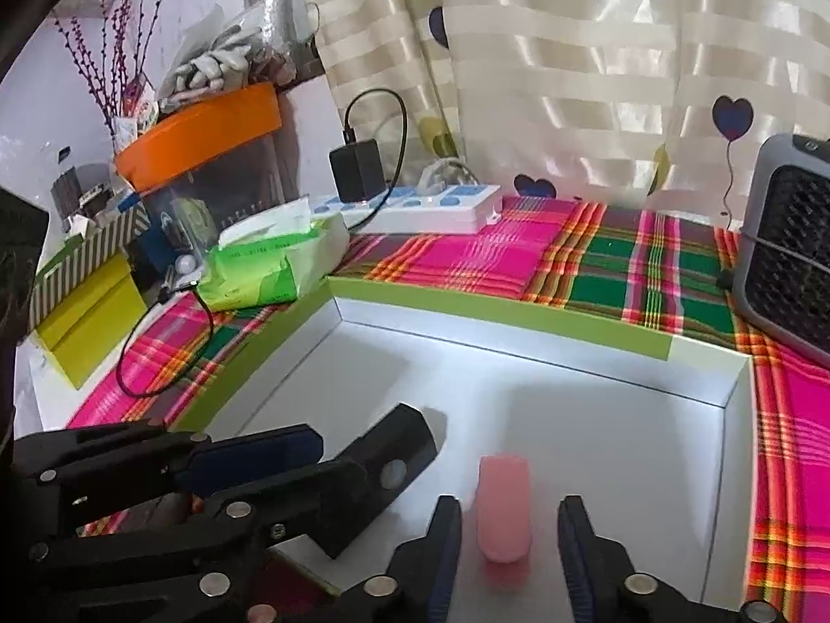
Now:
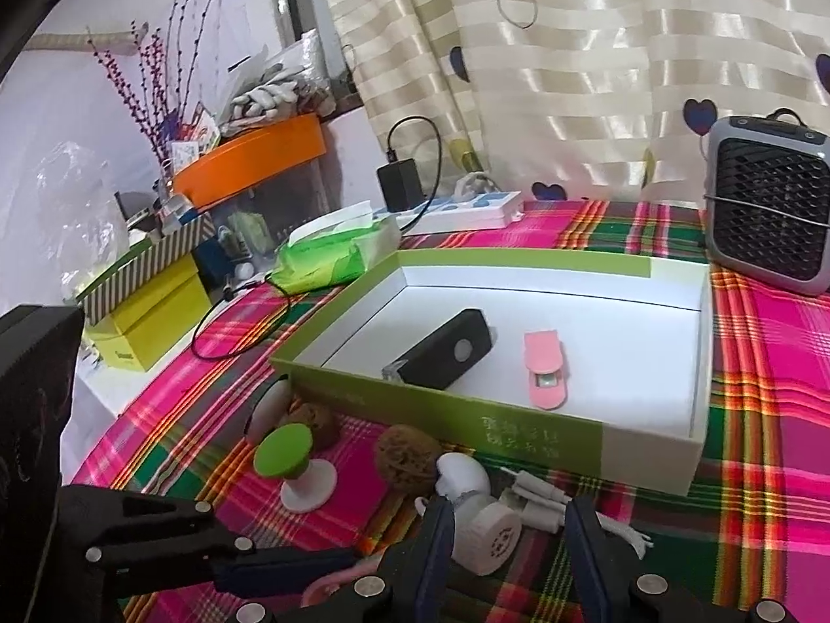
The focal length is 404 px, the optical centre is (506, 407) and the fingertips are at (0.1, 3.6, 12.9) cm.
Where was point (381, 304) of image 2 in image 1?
[309, 347]
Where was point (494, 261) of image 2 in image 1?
[455, 308]
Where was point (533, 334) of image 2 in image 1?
[494, 461]
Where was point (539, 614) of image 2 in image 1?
out of view
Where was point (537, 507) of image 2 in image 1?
out of view
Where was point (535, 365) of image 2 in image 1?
[491, 542]
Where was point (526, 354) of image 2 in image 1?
[479, 508]
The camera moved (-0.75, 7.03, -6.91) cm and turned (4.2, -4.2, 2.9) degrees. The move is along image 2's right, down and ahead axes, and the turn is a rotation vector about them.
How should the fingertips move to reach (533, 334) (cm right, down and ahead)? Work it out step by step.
In image 1: (494, 461)
Lens distortion: small
Without the rotation = (494, 461) rotated by (-4.2, 4.2, -2.9) degrees = (527, 491)
Disparity in y = 491 - 334 = 157 px
Pixels from centre = 491 - 407 = 84 px
Depth = (focal length · move down - pixels from centre · move ahead) / disparity = (404 · 7.03 - 84 · (-6.91)) / 157 = (2840.12 - (-580.44)) / 157 = 3420.56 / 157 = 21.8 cm
Right of the camera = (x - centre x) · depth / focal length = (533 - 506) · 21.8 / 404 = 1.5 cm
Down from the camera = (y - centre y) · depth / focal length = (334 - 407) · 21.8 / 404 = -3.9 cm
Offset = (right, down, depth) - fingertips = (1.5, -3.9, 21.8) - (0.1, 3.6, 12.9) = (1.4, -7.5, 8.9) cm
If I closed now, would that point be between the fingertips? no
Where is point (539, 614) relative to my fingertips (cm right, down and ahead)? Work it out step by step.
In image 1: out of view, so can't triangulate
Depth ≈ 12.8 cm
Right of the camera ≈ 1.2 cm
Down from the camera ≈ 7.3 cm
Offset = (right, down, depth) - fingertips = (1.2, 7.3, 12.8) - (0.1, 3.6, 12.9) = (1.1, 3.7, -0.1) cm
If I closed now, would that point be between the fingertips? no
